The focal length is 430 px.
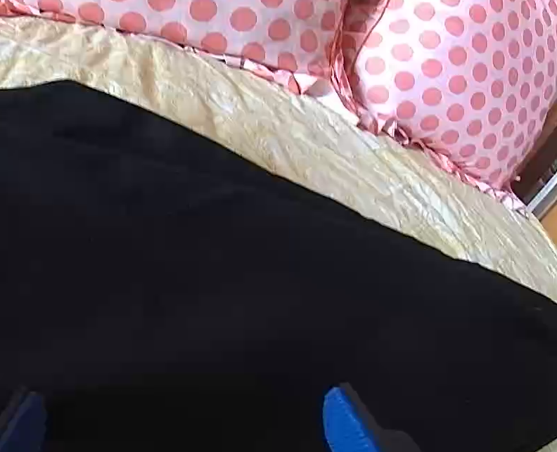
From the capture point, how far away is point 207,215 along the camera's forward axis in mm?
227

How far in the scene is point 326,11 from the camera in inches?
18.59

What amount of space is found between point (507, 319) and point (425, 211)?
0.455ft

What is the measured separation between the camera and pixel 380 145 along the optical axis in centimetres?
49.9

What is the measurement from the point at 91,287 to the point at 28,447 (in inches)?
3.22

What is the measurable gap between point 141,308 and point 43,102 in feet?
0.45

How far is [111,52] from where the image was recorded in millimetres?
348

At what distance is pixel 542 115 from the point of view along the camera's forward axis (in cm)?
62.9

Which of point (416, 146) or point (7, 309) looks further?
point (416, 146)

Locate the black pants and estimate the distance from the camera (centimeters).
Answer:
[46, 259], 15.1 centimeters

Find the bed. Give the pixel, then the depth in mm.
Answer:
(434, 202), 466 mm

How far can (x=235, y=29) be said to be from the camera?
1.408 feet

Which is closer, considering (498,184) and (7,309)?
(7,309)

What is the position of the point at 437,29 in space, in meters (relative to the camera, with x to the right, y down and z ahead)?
(0.220, -0.261, 0.508)

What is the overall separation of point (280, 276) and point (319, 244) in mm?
49

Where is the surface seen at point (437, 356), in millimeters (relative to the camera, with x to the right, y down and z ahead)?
(101, 76, 248)

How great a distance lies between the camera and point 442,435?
0.20m

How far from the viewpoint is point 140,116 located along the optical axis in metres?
0.24

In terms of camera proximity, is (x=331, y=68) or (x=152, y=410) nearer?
(x=152, y=410)
